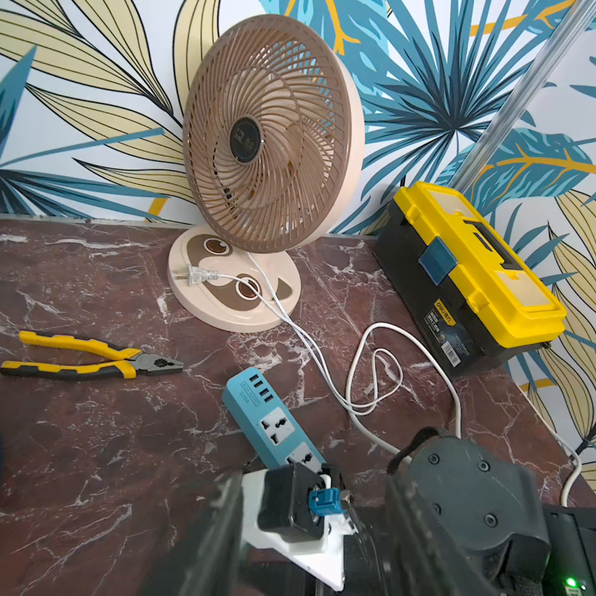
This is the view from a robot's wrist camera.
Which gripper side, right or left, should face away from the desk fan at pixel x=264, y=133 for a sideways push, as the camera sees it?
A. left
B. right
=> B
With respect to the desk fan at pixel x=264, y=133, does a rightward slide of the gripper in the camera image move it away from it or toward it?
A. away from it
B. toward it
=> A
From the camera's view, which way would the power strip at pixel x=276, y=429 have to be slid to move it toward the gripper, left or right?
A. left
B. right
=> B
